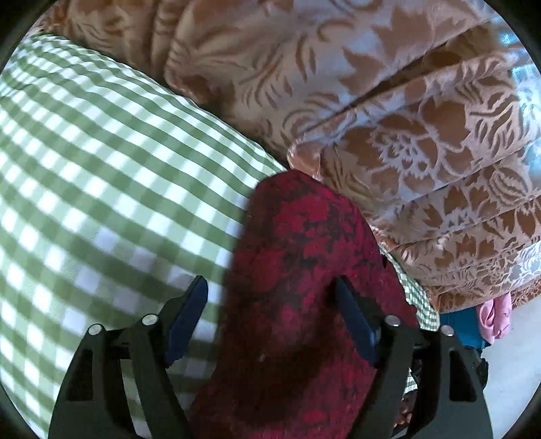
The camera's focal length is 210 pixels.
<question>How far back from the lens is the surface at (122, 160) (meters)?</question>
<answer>0.123 m</answer>
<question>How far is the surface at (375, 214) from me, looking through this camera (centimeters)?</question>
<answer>35.8 cm</answer>
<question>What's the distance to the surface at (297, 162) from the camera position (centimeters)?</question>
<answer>26.2 cm</answer>
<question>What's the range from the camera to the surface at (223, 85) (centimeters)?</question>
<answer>19.7 cm</answer>
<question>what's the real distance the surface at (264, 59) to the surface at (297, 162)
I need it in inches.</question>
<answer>5.5 in</answer>
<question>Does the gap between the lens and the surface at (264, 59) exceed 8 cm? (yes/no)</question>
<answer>yes</answer>
